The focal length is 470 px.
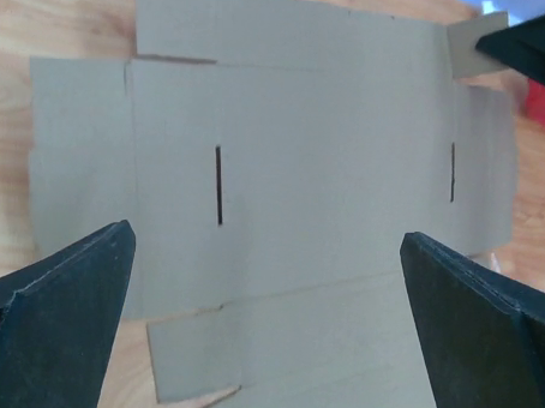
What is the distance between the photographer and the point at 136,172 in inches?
12.59

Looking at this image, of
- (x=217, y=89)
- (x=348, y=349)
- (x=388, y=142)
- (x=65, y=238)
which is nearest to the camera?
(x=65, y=238)

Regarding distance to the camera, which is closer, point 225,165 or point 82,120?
point 82,120

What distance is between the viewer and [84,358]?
11.5cm

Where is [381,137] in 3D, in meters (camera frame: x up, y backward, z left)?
(0.061, -0.426, -0.099)

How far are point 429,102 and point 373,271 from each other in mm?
174

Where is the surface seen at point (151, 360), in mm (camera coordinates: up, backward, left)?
(-106, -322, 82)

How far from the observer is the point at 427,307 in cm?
12.6

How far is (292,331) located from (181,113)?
191 mm

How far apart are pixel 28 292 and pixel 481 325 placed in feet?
0.29

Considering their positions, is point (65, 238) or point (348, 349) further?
point (348, 349)

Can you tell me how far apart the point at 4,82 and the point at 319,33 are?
248 millimetres

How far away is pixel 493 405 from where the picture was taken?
9.0 centimetres

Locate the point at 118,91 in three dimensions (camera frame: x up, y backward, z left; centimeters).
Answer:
(7.6, -31.0, 10.4)

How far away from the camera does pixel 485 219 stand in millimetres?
511

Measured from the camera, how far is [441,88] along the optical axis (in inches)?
18.16

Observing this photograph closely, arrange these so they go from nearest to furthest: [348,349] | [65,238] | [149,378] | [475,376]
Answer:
1. [475,376]
2. [65,238]
3. [149,378]
4. [348,349]

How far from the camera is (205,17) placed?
33.8 cm

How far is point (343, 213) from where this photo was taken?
41.0 cm

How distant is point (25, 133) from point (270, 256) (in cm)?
20.2

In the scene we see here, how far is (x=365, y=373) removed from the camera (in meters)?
0.40

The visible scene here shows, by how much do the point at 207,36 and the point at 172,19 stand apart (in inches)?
1.10
